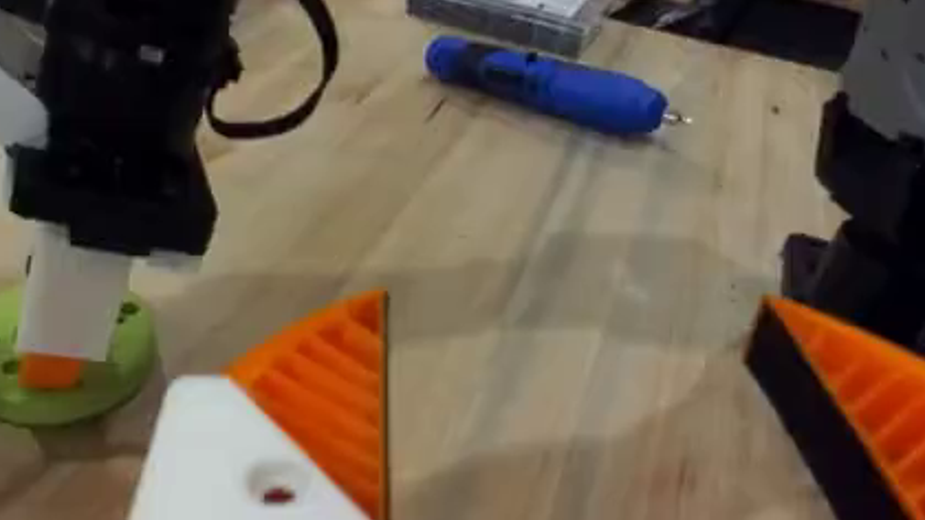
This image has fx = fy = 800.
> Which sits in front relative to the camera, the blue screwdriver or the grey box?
It's the blue screwdriver.
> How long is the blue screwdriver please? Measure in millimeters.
209 mm or so.
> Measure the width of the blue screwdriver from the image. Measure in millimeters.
I'd put it at 45 mm.
